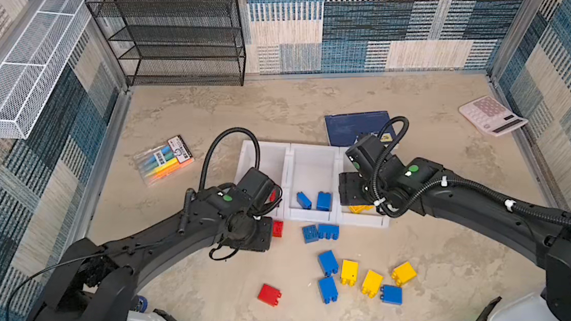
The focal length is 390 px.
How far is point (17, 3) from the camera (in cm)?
80.5
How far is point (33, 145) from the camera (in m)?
0.85
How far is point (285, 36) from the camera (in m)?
1.16
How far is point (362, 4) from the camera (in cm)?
108.0
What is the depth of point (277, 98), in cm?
117.3
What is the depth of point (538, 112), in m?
1.06
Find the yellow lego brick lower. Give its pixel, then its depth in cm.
(373, 281), 81.1 cm
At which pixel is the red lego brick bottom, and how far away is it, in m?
(271, 295), 0.818 m
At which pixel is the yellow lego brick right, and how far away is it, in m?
(404, 274), 0.828 m
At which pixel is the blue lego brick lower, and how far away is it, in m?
(329, 293), 0.806 m
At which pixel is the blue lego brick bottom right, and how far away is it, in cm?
(394, 295), 81.7 cm
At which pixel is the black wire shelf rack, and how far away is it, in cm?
(160, 26), 111.2 cm
